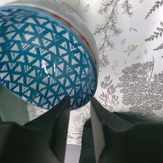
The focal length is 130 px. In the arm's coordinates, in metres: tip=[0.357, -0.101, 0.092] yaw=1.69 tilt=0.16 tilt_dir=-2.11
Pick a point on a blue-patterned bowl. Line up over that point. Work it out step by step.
Blue-patterned bowl: pixel (40, 54)
Where the gripper would land: (80, 97)
Error right in the picture: about -0.059 m
Error up in the picture: about 0.023 m
Picture right, in the arm's axes = (cos(yaw), sin(yaw)) = (cos(1.69), sin(1.69)) = (-0.119, 0.993)
Picture up, in the arm's axes = (-sin(yaw), cos(yaw)) = (-0.993, -0.119)
Move = error right * picture right + error up * picture up = -0.059 * (-0.119, 0.993) + 0.023 * (-0.993, -0.119) = (-0.016, -0.061) m
New position = tip + move = (0.357, -0.101) + (-0.016, -0.061) = (0.341, -0.162) m
Distance to move = sqrt((-0.016)^2 + (-0.061)^2) = 0.063 m
Lined up already (within 0.02 m)? 0.063 >= 0.02, so no
